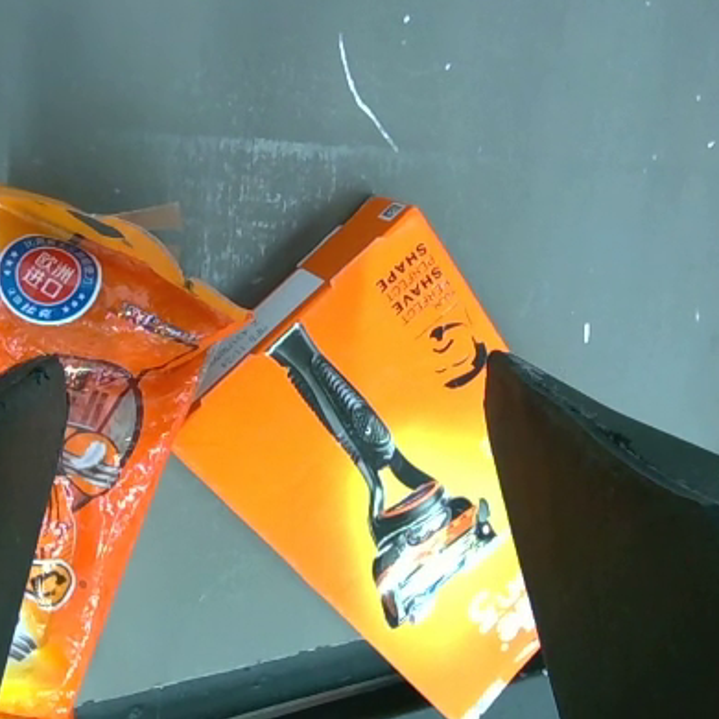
<question>If the small orange pouch @ (93, 292) were slid sideways to the nearer side edge of the photo, which edge would it reach, left or right?</question>
<answer>Left.</answer>
<question>Is a leftward sweep from the image centre the one that risks meeting the small orange pouch @ (93, 292)?</question>
<answer>Yes.</answer>
